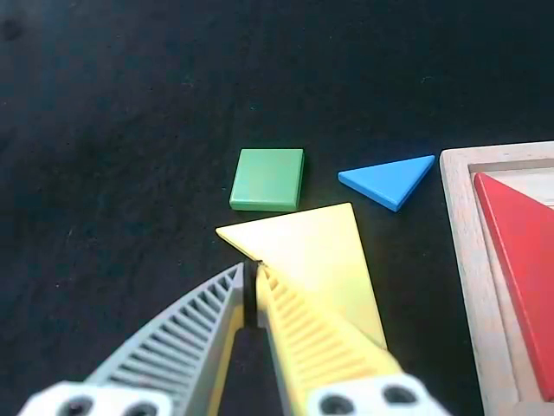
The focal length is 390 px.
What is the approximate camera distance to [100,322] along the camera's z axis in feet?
0.62

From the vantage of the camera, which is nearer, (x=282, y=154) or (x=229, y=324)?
(x=229, y=324)

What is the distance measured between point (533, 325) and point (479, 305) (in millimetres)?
19

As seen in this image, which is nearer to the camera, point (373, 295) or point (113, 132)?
point (373, 295)

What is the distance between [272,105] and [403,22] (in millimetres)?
98

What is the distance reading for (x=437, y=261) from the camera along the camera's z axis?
0.552 feet

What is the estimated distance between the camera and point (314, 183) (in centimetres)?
20.0

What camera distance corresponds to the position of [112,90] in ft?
0.87

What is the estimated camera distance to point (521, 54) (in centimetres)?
21.5

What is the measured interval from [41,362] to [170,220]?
3.48 inches

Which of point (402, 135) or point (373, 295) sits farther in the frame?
point (402, 135)

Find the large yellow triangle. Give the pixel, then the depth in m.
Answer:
(320, 251), 0.174 m

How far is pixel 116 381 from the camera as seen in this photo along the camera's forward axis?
7.7 cm

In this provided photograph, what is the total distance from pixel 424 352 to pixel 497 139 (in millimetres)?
110

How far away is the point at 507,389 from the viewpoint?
0.14 m

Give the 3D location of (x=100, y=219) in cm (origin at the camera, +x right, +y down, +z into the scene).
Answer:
(-9.2, 0.9, 21.8)

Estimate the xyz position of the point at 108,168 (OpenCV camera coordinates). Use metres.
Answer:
(-0.094, -0.021, 0.234)

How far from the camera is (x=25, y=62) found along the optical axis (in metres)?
0.30
